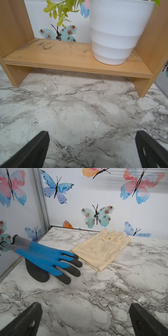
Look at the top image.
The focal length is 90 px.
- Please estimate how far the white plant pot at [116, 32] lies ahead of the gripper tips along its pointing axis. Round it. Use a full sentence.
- The forward distance from the fingertips along the approach axis to the white plant pot at [116, 32] is 6 in.
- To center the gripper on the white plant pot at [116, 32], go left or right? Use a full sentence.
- Compared with the jaws, the white plant pot at [116, 32] is off to the right.
